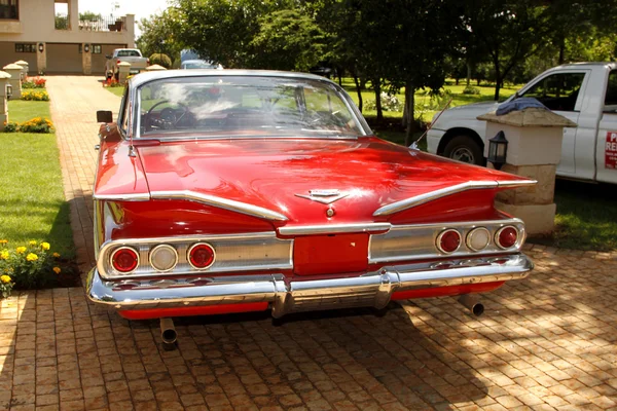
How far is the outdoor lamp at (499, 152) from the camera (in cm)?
727.1
